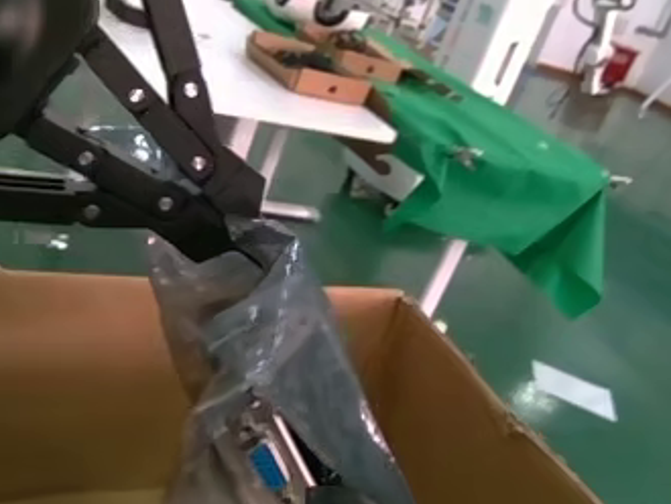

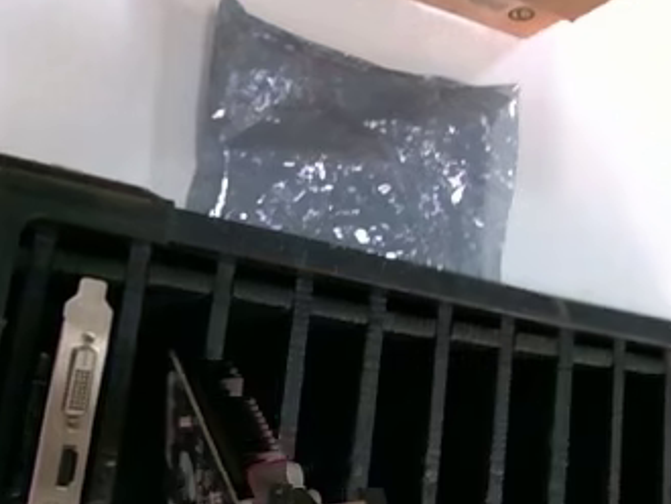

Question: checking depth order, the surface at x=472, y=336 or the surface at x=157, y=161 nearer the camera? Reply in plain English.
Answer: Weighing the surface at x=472, y=336 against the surface at x=157, y=161 for camera distance, the nearer is the surface at x=472, y=336.

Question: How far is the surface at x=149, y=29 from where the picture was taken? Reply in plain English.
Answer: The range from the camera to the surface at x=149, y=29 is 48.2 cm.

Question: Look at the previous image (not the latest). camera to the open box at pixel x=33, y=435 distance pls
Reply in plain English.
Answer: The camera sees the open box at pixel x=33, y=435 at a depth of 46.9 cm.

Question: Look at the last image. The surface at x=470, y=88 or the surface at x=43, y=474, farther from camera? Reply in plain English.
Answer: Ranking the surface at x=470, y=88 and the surface at x=43, y=474 by depth, the farther comes out as the surface at x=470, y=88.

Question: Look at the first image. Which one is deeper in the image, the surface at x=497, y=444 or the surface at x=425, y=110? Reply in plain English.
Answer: Between the surface at x=425, y=110 and the surface at x=497, y=444, the one lying at greater depth is the surface at x=425, y=110.

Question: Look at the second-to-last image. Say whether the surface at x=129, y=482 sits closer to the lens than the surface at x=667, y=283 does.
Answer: yes

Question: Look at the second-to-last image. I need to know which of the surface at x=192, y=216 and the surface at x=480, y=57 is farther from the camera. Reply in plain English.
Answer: From the camera's viewpoint, the farther of the surface at x=192, y=216 and the surface at x=480, y=57 is the surface at x=480, y=57.

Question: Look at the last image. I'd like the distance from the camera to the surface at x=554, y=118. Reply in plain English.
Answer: The camera's distance to the surface at x=554, y=118 comes out to 62.3 cm.

